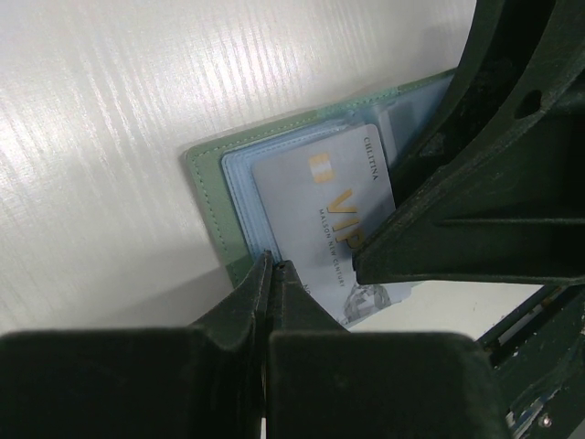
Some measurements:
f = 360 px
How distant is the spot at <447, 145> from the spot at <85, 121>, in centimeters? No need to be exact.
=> Estimated: 14 centimeters.
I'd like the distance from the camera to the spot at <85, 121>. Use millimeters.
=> 120 millimeters, roughly.
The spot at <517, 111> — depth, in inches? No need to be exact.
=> Looks like 4 inches.
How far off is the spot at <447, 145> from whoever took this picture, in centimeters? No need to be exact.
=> 15 centimeters from the camera.
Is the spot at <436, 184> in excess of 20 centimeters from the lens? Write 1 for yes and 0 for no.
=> 0
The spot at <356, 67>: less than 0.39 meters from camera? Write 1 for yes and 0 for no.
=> 1
